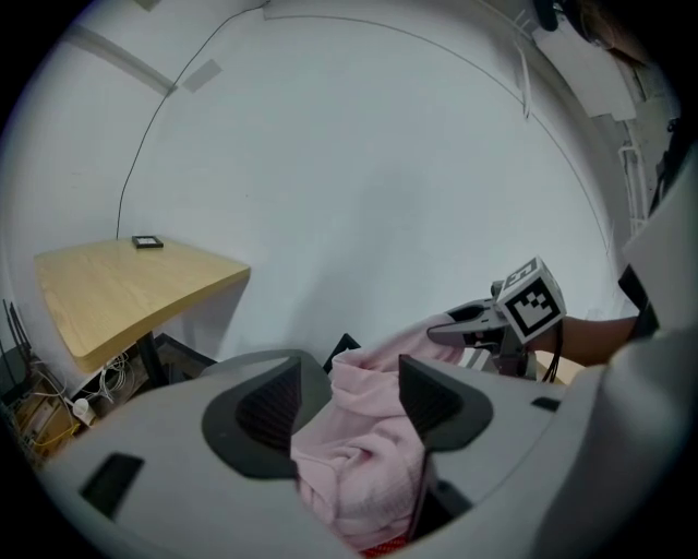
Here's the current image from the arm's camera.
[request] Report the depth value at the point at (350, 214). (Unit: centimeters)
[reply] 61.1 centimeters.
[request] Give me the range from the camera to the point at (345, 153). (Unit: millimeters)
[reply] 542 millimeters.
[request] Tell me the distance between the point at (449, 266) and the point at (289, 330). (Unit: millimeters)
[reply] 797 millimeters.
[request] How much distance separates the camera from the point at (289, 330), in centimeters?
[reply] 73.7 centimeters.
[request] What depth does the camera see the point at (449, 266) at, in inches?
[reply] 26.4 inches.
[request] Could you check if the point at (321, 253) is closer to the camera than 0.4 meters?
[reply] No.
